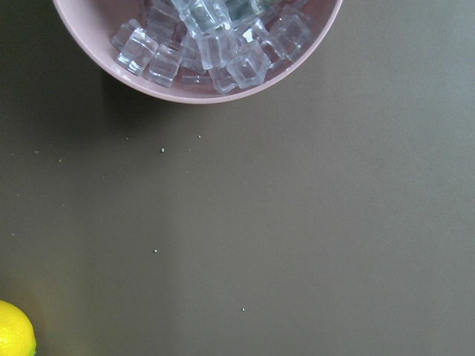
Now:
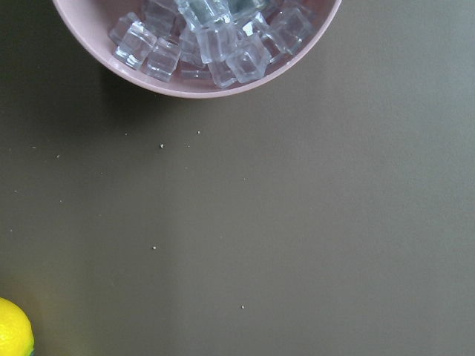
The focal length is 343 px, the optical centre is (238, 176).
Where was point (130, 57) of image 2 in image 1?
[132, 63]
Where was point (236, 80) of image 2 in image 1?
[236, 85]
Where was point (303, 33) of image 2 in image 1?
[302, 40]
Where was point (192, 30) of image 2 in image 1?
[193, 36]
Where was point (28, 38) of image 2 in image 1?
[31, 44]
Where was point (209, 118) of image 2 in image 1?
[210, 122]
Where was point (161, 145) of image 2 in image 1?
[162, 149]
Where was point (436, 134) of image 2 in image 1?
[433, 138]
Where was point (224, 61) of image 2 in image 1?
[224, 67]
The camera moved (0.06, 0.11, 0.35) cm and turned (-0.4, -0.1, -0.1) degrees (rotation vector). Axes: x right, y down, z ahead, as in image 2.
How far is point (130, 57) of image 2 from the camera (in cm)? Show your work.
In image 1: (132, 63)
Lens distortion: small
With the camera's turn undone = (132, 63) rotated by (0.4, 0.1, 0.1) degrees = (133, 60)
Shift in x = 133 - 130 = 3 px, too small to triangulate
Depth by eye ~ 24.8 cm
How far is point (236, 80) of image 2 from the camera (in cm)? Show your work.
In image 1: (236, 85)
Lens distortion: small
With the camera's turn undone = (236, 85) rotated by (0.4, 0.1, 0.1) degrees = (237, 82)
Shift in y = 82 - 80 = 2 px, too small to triangulate
Depth by eye ~ 24.9 cm
